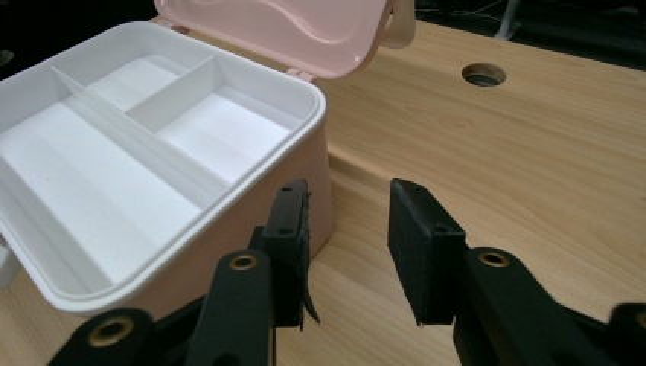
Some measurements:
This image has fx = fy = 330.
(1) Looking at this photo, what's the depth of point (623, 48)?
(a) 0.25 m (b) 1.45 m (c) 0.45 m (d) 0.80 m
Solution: b
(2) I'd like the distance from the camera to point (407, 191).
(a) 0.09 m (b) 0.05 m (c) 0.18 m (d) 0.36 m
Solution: a
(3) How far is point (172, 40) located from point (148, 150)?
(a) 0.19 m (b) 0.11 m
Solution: b
